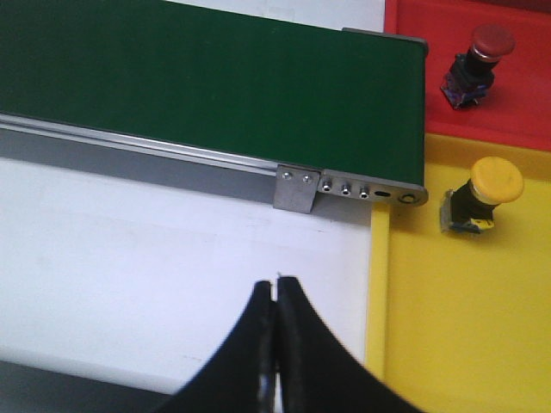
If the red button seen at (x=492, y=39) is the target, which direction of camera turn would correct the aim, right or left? right
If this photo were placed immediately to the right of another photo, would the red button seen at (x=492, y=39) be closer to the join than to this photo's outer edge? no
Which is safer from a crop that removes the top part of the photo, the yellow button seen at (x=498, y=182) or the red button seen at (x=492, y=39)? the yellow button
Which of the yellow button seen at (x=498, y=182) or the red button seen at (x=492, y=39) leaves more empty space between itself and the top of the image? the yellow button
